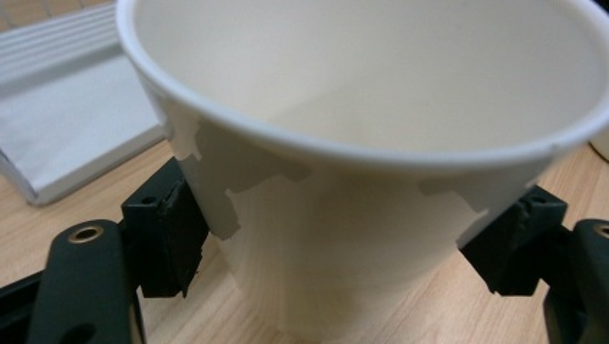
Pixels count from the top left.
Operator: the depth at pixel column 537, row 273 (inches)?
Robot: The camera is 3.0 inches from pixel column 537, row 273.
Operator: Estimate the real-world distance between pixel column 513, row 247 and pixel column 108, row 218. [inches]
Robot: About 6.7 inches, straight-line.
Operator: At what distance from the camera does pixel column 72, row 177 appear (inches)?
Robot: Pixel column 72, row 177 sits about 6.2 inches away.
